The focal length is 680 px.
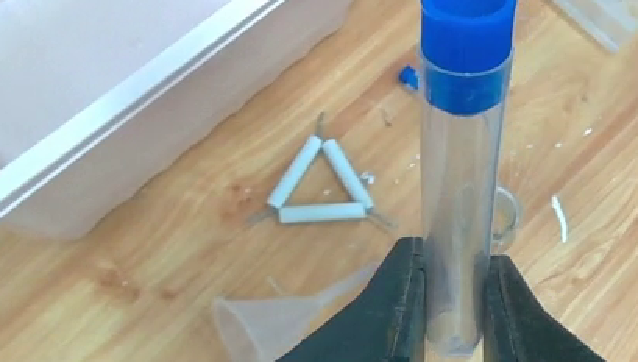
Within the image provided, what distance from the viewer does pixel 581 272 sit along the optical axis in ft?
1.43

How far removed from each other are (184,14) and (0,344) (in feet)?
0.78

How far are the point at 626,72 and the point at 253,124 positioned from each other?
27.9 cm

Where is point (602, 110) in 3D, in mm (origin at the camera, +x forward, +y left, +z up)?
(473, -211, 53)

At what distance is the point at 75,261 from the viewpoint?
44.8cm

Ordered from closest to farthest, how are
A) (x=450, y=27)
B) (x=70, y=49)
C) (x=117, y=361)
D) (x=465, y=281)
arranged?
(x=450, y=27)
(x=465, y=281)
(x=117, y=361)
(x=70, y=49)

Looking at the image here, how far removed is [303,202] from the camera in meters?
0.46

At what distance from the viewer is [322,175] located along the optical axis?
18.15 inches

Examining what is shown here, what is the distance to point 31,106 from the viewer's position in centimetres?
47.8

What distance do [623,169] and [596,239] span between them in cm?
5.9

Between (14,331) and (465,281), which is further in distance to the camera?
(14,331)

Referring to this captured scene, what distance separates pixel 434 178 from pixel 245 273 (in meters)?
0.35

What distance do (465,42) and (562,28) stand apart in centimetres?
45.7

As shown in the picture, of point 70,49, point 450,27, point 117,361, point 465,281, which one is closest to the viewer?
point 450,27

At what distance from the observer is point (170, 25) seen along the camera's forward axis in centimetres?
49.6

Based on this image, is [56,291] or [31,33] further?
[31,33]

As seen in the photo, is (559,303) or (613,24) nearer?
(559,303)

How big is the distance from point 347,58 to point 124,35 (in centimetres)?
15.1

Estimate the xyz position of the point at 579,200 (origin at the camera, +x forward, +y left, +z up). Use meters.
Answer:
(0.452, -0.184, -0.014)

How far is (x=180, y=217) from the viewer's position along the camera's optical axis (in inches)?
17.91

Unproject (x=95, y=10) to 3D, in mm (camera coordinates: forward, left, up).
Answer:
(500, 148, 117)

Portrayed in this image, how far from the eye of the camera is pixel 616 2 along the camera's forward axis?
49.9cm

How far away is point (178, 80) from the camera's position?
0.33m
